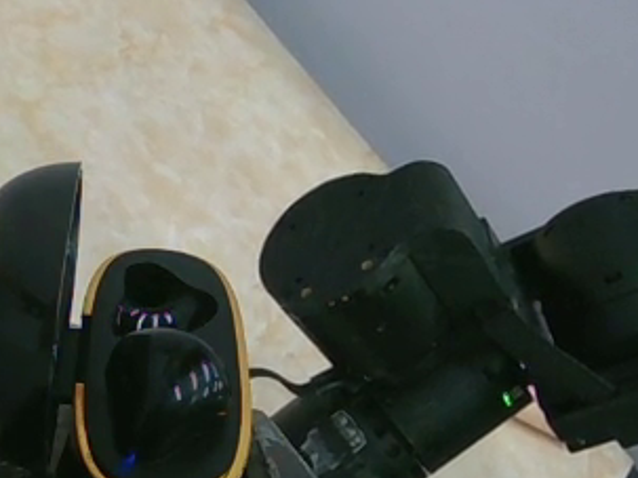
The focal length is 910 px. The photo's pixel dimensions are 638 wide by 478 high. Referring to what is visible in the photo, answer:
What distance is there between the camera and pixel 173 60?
0.786 m

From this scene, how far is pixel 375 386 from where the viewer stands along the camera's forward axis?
344mm

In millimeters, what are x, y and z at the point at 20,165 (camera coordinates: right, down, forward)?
(-194, -49, 573)

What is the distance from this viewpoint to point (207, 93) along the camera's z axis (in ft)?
2.573

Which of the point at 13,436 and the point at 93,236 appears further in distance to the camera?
the point at 93,236

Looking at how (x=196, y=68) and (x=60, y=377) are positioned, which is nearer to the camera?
(x=60, y=377)

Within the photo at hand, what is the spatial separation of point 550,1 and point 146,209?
1.487 feet

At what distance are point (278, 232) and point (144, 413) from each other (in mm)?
221

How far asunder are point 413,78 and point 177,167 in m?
0.351

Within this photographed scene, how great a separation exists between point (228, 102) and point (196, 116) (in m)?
0.058

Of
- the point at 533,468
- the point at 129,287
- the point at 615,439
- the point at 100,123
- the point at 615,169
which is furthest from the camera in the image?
the point at 615,169

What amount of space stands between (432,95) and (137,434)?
0.874 m

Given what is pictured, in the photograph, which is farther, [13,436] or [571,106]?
[571,106]

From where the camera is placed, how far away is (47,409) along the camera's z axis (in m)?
0.104

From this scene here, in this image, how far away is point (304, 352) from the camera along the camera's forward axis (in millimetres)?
648

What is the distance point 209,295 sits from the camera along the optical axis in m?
0.130

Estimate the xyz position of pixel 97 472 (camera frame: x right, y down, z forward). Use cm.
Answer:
(-2.6, 2.8, 10.4)

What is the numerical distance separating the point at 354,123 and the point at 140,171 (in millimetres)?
388

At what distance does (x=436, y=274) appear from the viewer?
0.314m

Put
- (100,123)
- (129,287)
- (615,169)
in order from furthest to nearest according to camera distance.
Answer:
(615,169), (100,123), (129,287)

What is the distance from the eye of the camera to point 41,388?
103 mm

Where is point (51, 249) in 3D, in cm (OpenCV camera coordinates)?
(-3.4, 0.1, 11.1)

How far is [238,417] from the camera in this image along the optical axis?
4.53 inches
